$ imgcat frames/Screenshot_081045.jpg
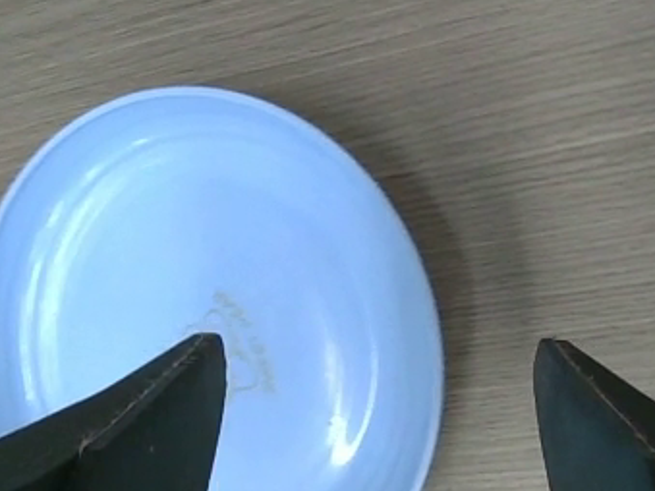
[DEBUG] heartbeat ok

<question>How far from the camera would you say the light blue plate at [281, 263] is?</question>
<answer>From the viewpoint of this photo, the light blue plate at [281, 263] is 11.1 in away.</answer>
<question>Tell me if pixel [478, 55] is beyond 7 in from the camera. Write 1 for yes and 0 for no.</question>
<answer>1</answer>
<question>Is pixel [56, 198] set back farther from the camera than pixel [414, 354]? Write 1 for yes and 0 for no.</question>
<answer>1</answer>
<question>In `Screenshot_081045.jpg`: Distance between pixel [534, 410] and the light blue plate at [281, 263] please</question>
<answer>Between pixel [534, 410] and the light blue plate at [281, 263], the distance is 4.2 in.</answer>
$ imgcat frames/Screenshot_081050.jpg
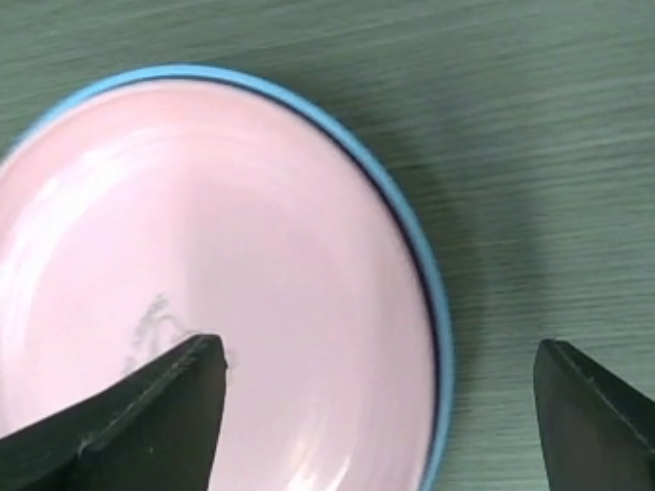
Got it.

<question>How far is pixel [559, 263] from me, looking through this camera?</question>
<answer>Pixel [559, 263] is at a depth of 9.9 in.</answer>
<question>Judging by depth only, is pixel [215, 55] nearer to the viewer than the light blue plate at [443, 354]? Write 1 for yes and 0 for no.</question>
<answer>0</answer>
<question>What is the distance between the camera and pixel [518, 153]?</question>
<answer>The camera's distance to pixel [518, 153] comes out to 10.1 in.</answer>
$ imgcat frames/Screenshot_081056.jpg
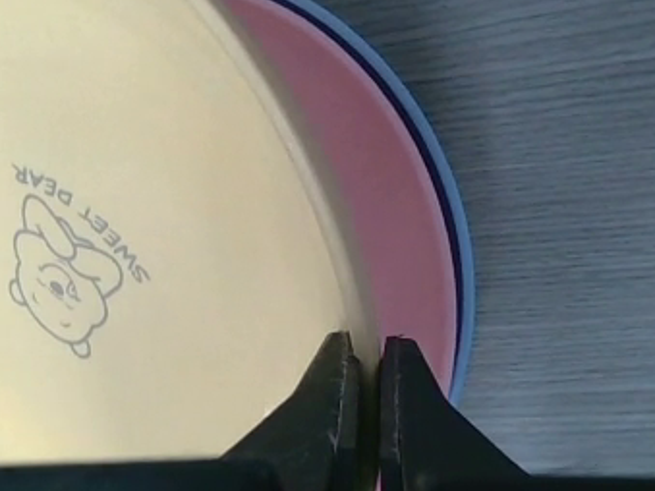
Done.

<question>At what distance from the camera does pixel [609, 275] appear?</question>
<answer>The distance from the camera to pixel [609, 275] is 9.2 in.</answer>
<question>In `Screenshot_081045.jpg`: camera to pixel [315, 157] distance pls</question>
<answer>Pixel [315, 157] is at a depth of 10.3 in.</answer>
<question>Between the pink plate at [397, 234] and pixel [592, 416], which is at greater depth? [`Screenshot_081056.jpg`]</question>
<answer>Given the pink plate at [397, 234] and pixel [592, 416], the farther one from the lens is pixel [592, 416].</answer>
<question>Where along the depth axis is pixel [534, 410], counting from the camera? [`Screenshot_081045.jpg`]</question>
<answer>Looking through the camera, pixel [534, 410] is about 10.4 in away.</answer>
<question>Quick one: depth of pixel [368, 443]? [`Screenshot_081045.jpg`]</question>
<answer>Measured from the camera, pixel [368, 443] is 10.5 in away.</answer>
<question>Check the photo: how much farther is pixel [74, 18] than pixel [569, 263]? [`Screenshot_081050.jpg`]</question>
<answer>With pixel [569, 263] set to zero depth, pixel [74, 18] sits at 2.7 in.</answer>
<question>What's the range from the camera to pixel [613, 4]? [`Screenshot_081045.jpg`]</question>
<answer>The camera is separated from pixel [613, 4] by 10.1 in.</answer>
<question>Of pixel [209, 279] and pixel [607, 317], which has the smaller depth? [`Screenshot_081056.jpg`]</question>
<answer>For pixel [209, 279] versus pixel [607, 317], closer to the camera is pixel [209, 279].</answer>
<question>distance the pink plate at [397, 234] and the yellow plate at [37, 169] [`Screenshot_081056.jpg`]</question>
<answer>From the pink plate at [397, 234] to the yellow plate at [37, 169] it is 3.5 in.</answer>
